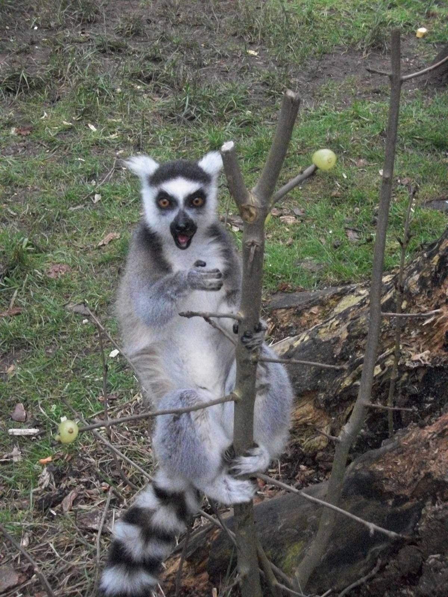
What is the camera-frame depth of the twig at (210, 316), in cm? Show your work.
Edge pixels: (178, 314), (242, 318)
Physical size across the line of sight ~ 7.3 cm
Size in pixels = sqrt((242 - 178)**2 + (318 - 314)**2) = 64 px
Focal length ~ 1070 px
Distance = focal length * physical size / size in pixels = 1070 * 7.3 / 64 = 122.0 cm
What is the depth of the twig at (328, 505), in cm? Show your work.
Edge pixels: (257, 476), (399, 539)
Physical size across the line of sight ~ 17.3 cm
Size in pixels = sqrt((399 - 257)**2 + (539 - 476)**2) = 155 px
Distance = focal length * physical size / size in pixels = 1070 * 17.3 / 155 = 119.4 cm
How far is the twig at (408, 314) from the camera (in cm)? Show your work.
Edge pixels: (381, 316), (440, 312)
Physical size across the line of sight ~ 7.4 cm
Size in pixels = sqrt((440 - 381)**2 + (316 - 312)**2) = 59 px
Distance = focal length * physical size / size in pixels = 1070 * 7.4 / 59 = 134.2 cm
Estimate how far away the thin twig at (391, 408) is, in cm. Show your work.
Edge pixels: (365, 404), (417, 411)
Physical size across the line of sight ~ 6.6 cm
Size in pixels = sqrt((417 - 365)**2 + (411 - 404)**2) = 52 px
Distance = focal length * physical size / size in pixels = 1070 * 6.6 / 52 = 135.8 cm
